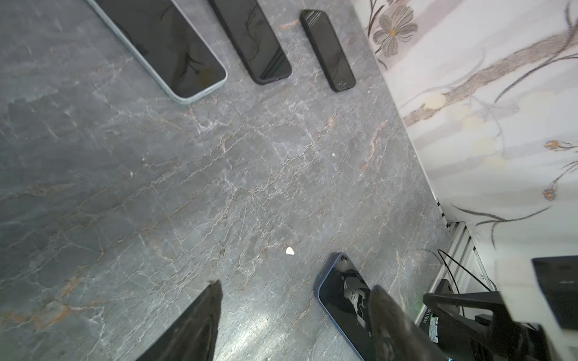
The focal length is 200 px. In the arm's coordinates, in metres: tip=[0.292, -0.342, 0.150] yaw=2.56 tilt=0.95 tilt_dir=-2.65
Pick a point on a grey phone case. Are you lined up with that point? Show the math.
Grey phone case: at (183, 100)
Going straight down, the gripper lands at: (217, 272)
Gap right in the image ≈ -0.056 m
Gap up in the image ≈ 0.162 m
Image right, in the arm's axes = (cos(yaw), sin(yaw)) = (cos(2.56), sin(2.56)) = (-0.836, 0.549)
Image up, in the arm's axes = (-sin(yaw), cos(yaw)) = (-0.549, -0.836)
Move = gap right · image right + gap up · image up = -0.056 · (-0.836, 0.549) + 0.162 · (-0.549, -0.836) = (-0.042, -0.166) m
Target = tip + move = (0.292, -0.342) + (-0.042, -0.166) = (0.250, -0.508) m
Distance to move = √((-0.042)² + (-0.166)²) = 0.171 m
Lined up (within 0.02 m)? 0.171 ≥ 0.02, so no
